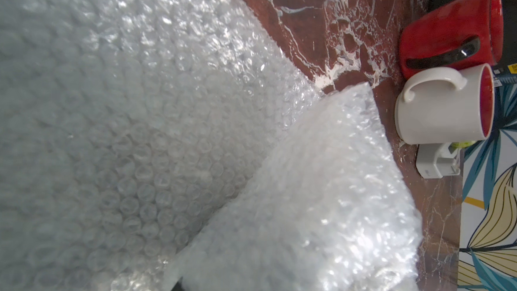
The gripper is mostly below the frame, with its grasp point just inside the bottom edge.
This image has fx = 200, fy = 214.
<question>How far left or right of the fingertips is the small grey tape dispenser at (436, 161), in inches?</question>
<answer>12.7 to the right</answer>
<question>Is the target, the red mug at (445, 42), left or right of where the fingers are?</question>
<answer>right</answer>
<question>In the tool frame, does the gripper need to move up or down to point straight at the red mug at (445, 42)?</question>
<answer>up</answer>
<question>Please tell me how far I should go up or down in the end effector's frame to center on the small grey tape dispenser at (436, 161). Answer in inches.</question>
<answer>1.6 down</answer>
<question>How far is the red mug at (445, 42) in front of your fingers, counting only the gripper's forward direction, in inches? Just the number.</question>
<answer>8.7</answer>
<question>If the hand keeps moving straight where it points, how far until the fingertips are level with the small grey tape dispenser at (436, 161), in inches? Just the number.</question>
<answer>9.0</answer>
